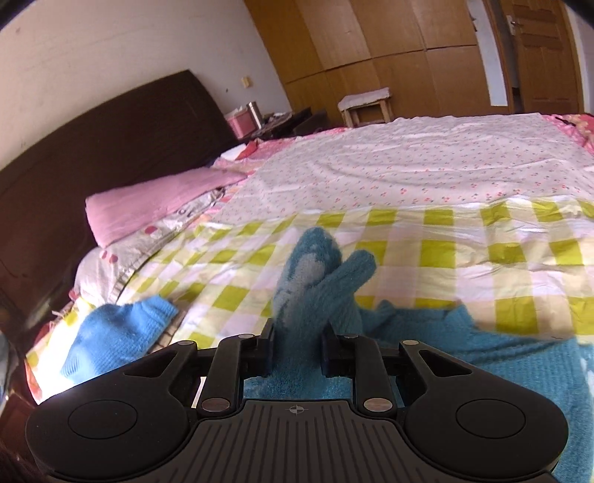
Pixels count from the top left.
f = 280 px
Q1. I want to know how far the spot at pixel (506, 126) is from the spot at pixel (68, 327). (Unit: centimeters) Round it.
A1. 153

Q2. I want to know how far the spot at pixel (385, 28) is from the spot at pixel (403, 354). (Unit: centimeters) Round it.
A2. 223

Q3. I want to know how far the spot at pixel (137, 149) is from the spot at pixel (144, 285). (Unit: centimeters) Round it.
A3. 76

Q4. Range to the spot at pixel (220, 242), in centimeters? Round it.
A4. 69

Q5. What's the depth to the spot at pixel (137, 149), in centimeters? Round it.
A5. 105

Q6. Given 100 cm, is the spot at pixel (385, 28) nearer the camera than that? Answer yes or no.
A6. No

